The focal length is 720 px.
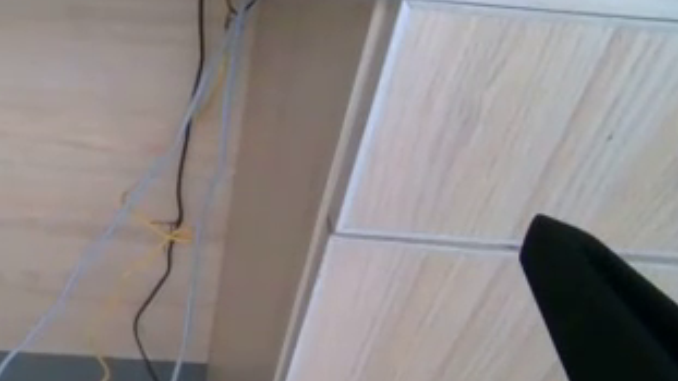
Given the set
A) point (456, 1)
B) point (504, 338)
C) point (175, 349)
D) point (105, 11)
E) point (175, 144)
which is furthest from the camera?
point (175, 349)

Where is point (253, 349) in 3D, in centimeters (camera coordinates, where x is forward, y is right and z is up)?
(57.7, -6.6, -12.7)

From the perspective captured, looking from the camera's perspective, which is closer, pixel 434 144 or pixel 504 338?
pixel 434 144

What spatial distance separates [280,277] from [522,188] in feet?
0.57

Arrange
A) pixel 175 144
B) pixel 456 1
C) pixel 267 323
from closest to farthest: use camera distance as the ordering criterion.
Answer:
pixel 456 1, pixel 267 323, pixel 175 144

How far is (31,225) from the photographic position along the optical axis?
1.00 metres

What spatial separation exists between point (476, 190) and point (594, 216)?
0.06 metres

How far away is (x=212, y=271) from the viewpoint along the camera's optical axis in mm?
1077

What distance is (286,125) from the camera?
0.52m

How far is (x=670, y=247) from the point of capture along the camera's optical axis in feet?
1.31

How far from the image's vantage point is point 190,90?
88.3 centimetres

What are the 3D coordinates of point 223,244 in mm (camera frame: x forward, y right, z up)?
(1045, -163, -79)

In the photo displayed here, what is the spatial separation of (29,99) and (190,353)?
1.738ft

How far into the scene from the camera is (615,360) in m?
0.11

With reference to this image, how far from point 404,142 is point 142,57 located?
1.919ft

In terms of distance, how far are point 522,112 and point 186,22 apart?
0.57m

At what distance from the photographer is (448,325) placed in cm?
42.9

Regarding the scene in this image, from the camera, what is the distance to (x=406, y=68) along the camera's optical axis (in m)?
0.31

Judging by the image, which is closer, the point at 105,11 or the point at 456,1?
the point at 456,1

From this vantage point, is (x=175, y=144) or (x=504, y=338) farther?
(x=175, y=144)

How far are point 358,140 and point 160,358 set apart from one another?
97.5cm

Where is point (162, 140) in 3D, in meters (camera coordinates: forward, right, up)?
(0.926, -0.222, 0.063)

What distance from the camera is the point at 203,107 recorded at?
892 mm
